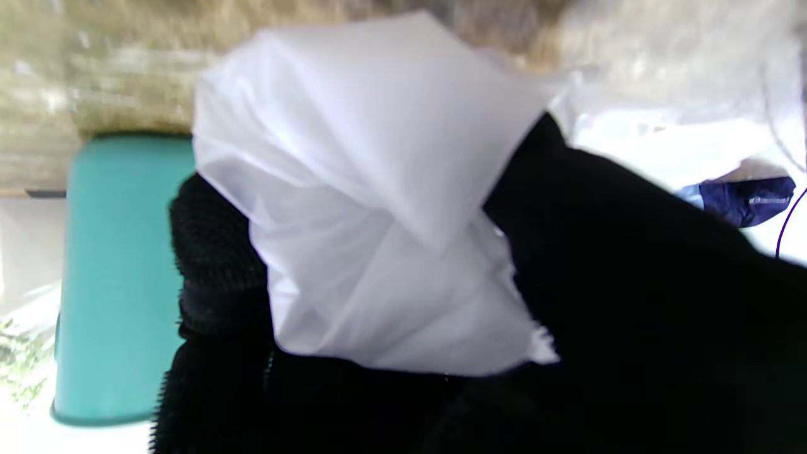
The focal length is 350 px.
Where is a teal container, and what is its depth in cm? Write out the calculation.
Location: (118, 339)
Edge pixels: (111, 424), (134, 136)
Size in the image = √((134 − 111)² + (424 − 136)²) = 289 px
True size ≈ 14.4 cm
Depth = focal length × true size / size in the image = 350 × 14.4 / 289 = 17.4 cm
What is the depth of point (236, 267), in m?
0.09
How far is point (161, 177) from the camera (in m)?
0.18
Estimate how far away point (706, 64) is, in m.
0.13
